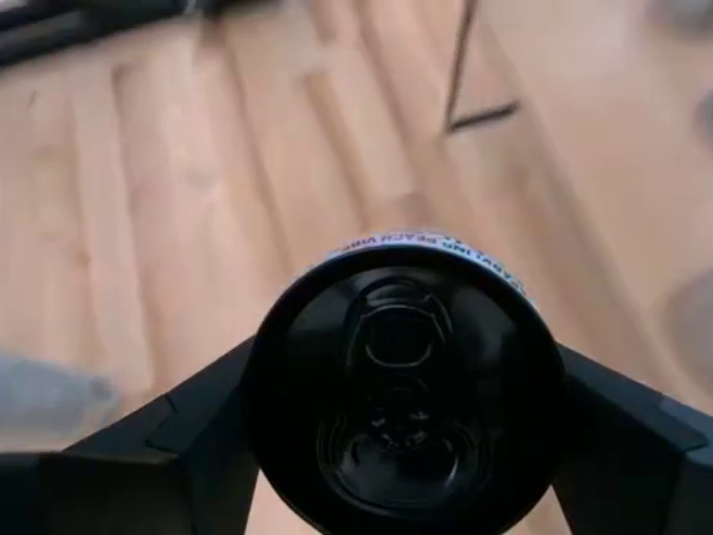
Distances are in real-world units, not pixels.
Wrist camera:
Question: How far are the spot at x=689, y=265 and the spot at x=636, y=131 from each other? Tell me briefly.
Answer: Just about 9.0 cm.

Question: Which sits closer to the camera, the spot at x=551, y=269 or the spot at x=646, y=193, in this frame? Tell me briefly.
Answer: The spot at x=646, y=193 sits closer.

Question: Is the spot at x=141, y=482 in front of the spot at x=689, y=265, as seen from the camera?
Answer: yep

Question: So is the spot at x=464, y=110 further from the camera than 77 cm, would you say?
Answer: nope

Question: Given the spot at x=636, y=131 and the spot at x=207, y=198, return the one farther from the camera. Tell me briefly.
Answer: I'd go with the spot at x=207, y=198.

